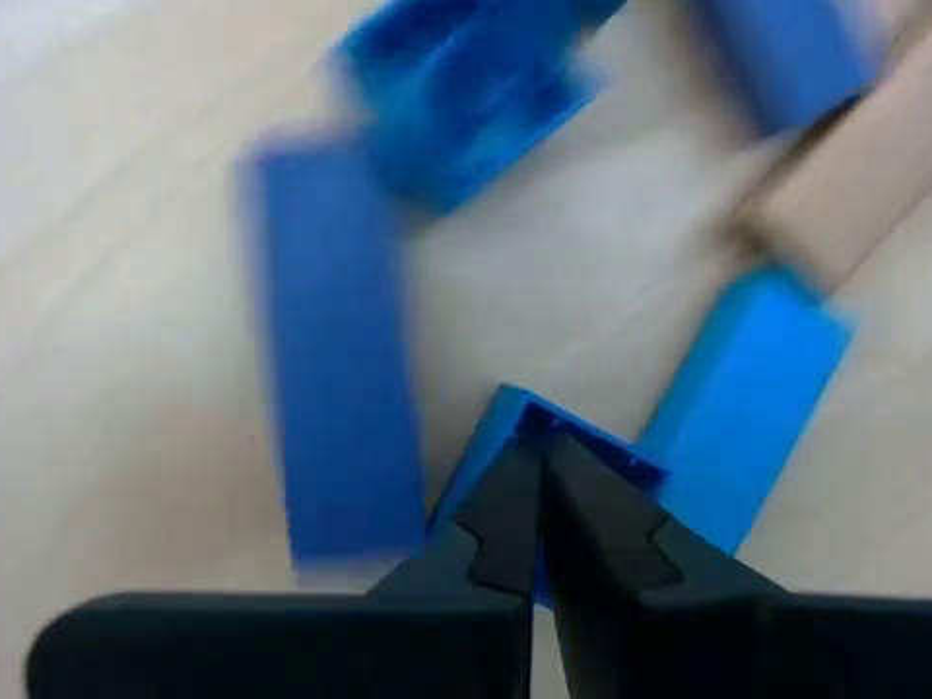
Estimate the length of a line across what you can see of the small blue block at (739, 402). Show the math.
Actual span ≈ 2.5 cm
Edge pixels: (681, 369), (799, 436)
Span in the image = √((799 − 681)² + (436 − 369)²) = 136 px
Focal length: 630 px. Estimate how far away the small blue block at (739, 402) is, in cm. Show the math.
Depth = focal length × actual span / span in the image = 630 × 2.5 / 136 = 11.6 cm
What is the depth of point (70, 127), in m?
0.107
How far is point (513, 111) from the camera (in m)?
0.100
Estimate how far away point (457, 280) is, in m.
0.120
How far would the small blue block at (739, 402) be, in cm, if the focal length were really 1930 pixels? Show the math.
Depth = focal length × actual span / span in the image = 1930 × 2.5 / 136 = 35.5 cm
